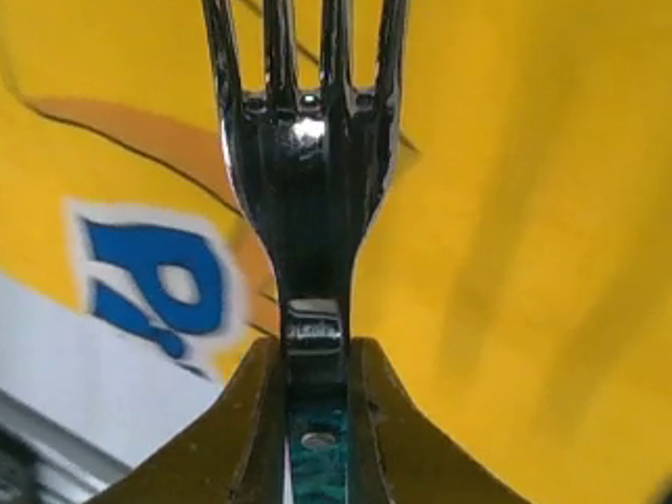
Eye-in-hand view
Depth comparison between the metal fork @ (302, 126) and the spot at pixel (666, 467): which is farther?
the spot at pixel (666, 467)

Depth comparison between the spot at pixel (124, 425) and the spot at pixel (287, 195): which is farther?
the spot at pixel (124, 425)

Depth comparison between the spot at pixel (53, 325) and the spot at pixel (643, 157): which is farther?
the spot at pixel (53, 325)

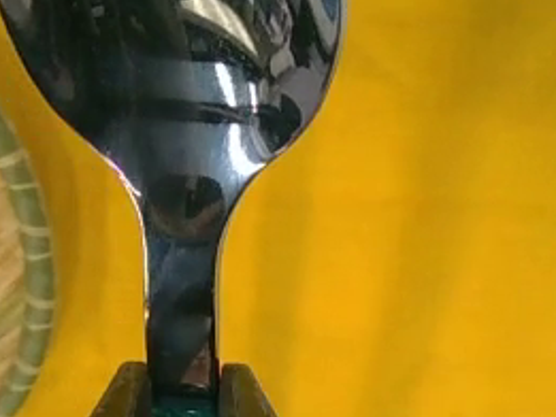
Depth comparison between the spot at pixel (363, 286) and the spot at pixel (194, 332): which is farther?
the spot at pixel (363, 286)

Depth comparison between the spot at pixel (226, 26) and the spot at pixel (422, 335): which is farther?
the spot at pixel (422, 335)

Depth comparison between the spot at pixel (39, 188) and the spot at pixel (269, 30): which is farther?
the spot at pixel (39, 188)

